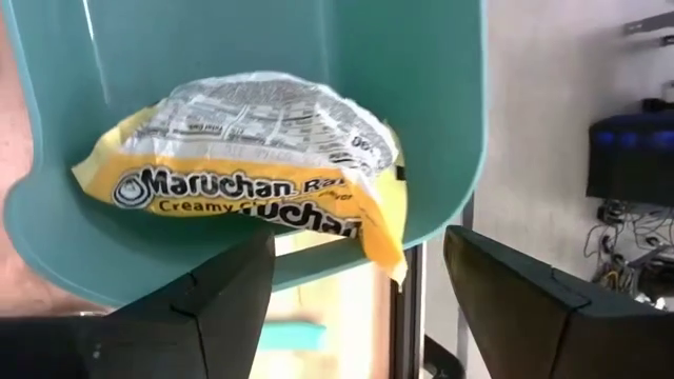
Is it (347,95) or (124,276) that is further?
(347,95)

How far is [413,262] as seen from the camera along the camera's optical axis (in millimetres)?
306

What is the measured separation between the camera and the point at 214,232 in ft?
0.491

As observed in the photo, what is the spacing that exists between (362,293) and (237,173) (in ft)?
0.681

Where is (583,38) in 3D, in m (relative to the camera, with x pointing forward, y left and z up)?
(1.937, -1.420, 0.846)

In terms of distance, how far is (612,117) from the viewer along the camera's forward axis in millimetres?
2062

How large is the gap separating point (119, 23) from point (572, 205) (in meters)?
2.415

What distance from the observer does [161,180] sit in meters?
0.125

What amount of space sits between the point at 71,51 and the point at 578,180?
246.7 cm

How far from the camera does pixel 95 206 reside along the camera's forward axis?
0.134 meters

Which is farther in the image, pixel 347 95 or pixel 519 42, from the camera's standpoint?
pixel 519 42

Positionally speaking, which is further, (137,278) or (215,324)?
(137,278)

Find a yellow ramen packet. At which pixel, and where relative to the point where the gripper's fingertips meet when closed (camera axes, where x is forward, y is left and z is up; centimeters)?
[263,137], offset (2.0, 3.7, 3.7)

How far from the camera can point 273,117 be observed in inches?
5.48

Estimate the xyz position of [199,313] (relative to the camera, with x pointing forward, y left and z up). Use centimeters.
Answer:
(6.0, 2.4, -2.2)

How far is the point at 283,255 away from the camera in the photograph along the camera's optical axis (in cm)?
14.3

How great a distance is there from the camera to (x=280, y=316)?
260 mm

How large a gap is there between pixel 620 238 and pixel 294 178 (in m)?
2.763
